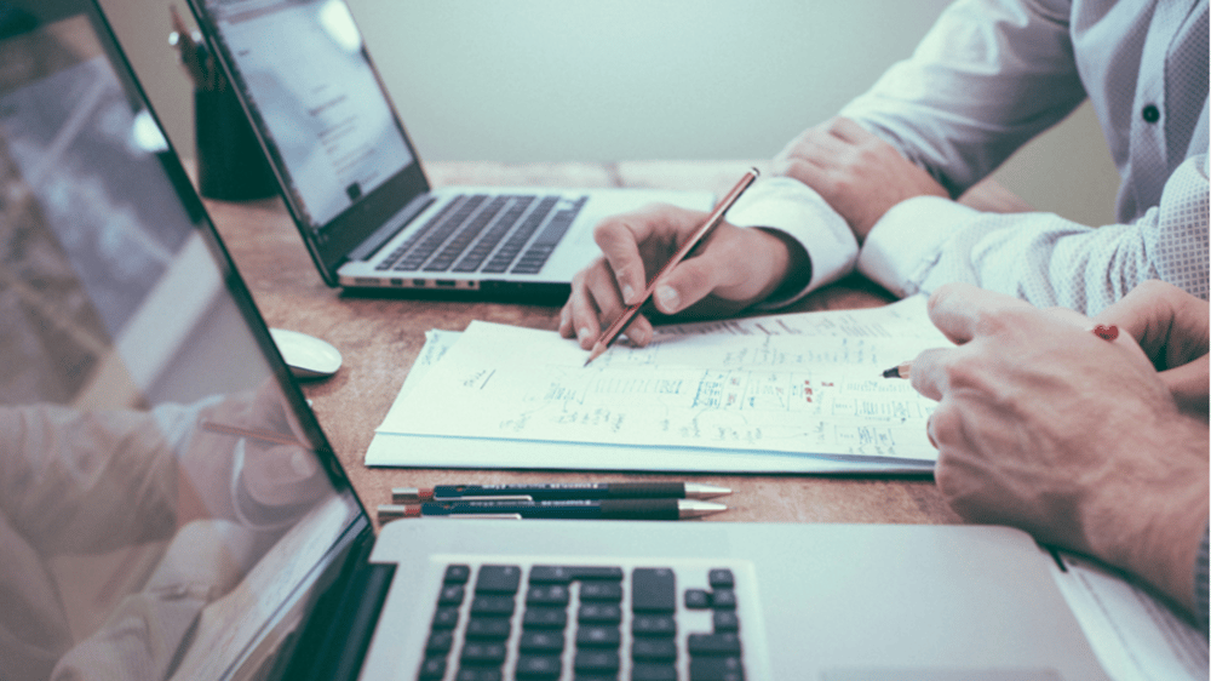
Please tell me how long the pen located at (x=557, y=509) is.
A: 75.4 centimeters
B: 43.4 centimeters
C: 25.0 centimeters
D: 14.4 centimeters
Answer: D
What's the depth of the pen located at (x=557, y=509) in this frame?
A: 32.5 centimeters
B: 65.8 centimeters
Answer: A
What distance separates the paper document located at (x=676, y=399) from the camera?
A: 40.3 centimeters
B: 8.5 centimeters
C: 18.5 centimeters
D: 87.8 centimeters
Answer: A
